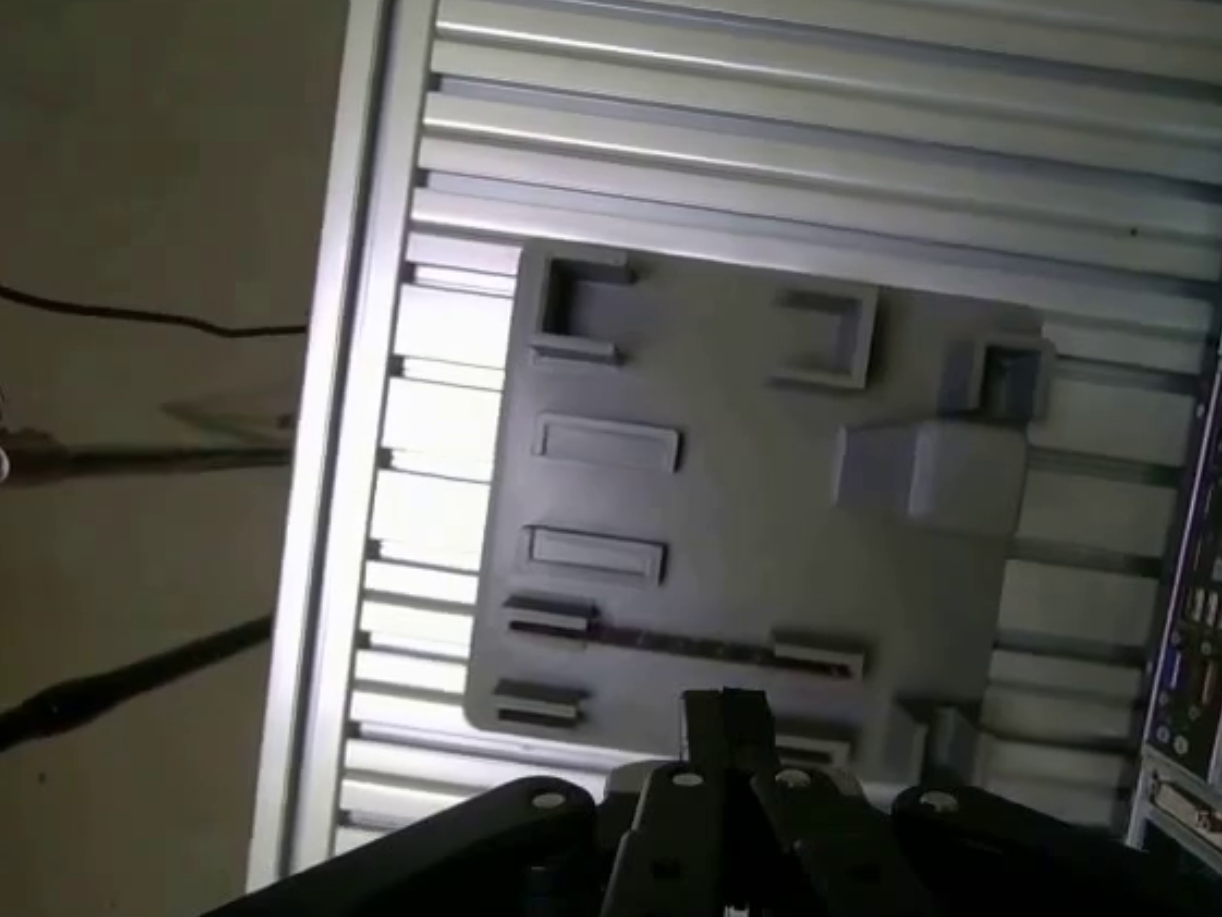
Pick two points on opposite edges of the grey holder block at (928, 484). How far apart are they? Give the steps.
Actual size: about 2.7 cm
Edge pixels: (924, 522), (935, 418)
Apparent size = sqrt((935 - 924)^2 + (522 - 418)^2) = 105 px
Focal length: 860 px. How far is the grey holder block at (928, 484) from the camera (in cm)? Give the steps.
Distance = focal length * actual size / apparent size = 860 * 2.7 / 105 = 22.1 cm
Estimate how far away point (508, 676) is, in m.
0.36
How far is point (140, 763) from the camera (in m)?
1.17
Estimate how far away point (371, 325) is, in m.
0.36
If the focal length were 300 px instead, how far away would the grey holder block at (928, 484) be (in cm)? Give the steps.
Distance = focal length * actual size / apparent size = 300 * 2.7 / 105 = 7.7 cm
